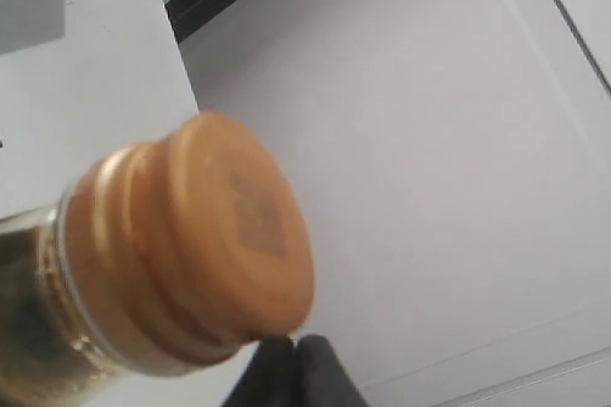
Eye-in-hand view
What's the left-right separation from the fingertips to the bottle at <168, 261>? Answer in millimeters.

Left: 21 millimeters.

